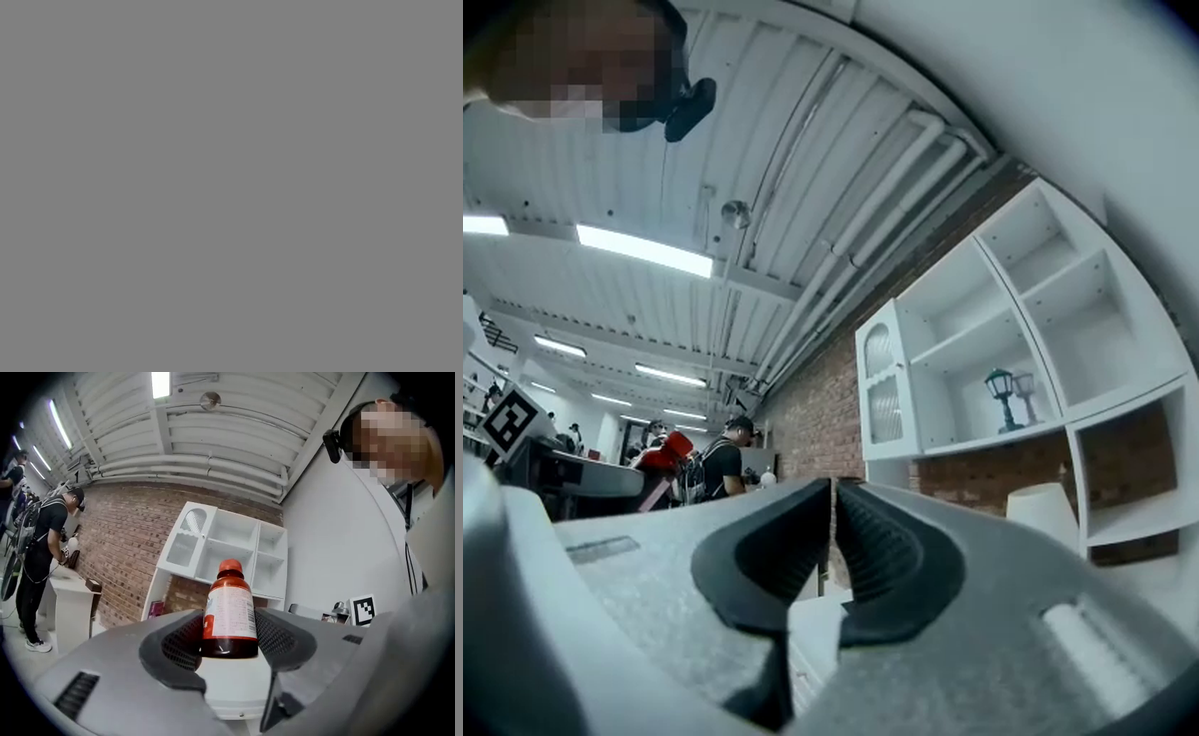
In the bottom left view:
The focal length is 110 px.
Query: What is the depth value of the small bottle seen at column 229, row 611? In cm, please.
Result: 9.6 cm.
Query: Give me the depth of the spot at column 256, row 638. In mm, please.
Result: 90 mm.
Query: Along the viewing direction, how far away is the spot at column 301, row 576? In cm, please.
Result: 85.3 cm.
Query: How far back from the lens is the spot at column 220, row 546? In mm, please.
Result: 907 mm.
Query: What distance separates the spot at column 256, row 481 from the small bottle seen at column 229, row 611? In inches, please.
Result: 60.8 in.
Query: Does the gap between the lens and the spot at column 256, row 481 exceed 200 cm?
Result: No.
